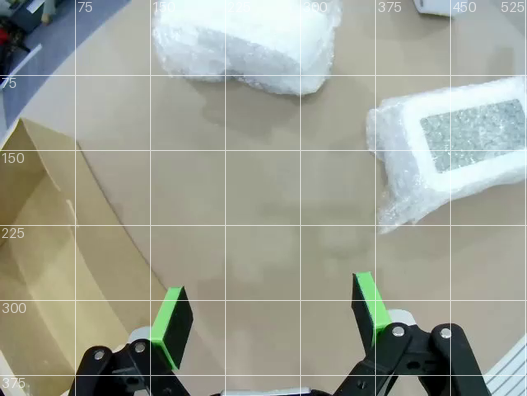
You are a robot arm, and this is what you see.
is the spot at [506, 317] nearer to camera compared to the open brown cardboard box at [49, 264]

yes

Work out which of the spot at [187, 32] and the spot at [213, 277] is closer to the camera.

spot at [187, 32]

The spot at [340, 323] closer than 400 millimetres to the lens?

yes

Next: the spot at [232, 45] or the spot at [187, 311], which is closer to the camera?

spot at [187, 311]

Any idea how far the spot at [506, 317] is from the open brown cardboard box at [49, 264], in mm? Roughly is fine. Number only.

492

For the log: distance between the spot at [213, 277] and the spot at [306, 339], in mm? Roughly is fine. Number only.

97

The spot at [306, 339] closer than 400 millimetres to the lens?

yes

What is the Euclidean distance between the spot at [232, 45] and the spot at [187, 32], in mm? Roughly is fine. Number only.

38

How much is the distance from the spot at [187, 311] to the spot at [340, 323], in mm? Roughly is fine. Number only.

147

